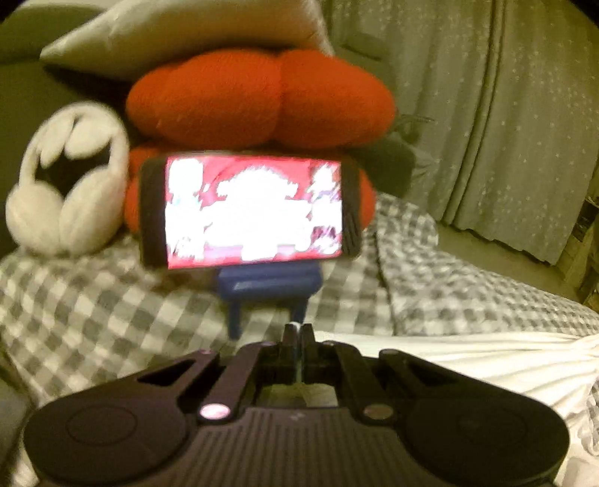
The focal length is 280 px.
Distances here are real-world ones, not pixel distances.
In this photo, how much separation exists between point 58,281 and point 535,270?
93.77 inches

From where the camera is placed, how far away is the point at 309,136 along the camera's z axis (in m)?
0.268

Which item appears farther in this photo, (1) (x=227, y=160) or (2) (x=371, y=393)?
(1) (x=227, y=160)

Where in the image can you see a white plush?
(67, 180)

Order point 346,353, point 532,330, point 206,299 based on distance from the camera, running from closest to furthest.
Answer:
point 346,353, point 206,299, point 532,330

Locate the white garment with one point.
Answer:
(487, 367)

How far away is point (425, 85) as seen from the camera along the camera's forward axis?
1.329 m

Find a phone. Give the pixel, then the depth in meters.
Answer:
(251, 210), 0.186 meters

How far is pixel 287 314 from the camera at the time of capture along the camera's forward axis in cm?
23.4

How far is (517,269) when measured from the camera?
144.5cm

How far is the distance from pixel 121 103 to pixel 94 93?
0.052 meters

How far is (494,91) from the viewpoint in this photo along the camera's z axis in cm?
117.6

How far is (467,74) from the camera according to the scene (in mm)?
1197

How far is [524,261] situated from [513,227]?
308 millimetres

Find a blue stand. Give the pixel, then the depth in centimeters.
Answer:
[270,289], 18.3 centimeters

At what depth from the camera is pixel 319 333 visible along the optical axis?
220 millimetres

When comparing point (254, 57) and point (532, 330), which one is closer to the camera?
point (254, 57)

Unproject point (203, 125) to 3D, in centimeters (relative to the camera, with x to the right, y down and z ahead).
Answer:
(-8.6, -12.8, 22.5)

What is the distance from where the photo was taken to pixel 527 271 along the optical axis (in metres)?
1.453

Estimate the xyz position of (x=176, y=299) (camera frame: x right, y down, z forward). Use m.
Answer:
(-0.098, 0.029, 0.214)

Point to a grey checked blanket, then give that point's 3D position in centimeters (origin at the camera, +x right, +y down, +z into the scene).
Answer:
[94,311], at (-16.1, 3.8, 17.9)

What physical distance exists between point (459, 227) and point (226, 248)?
1.919 metres
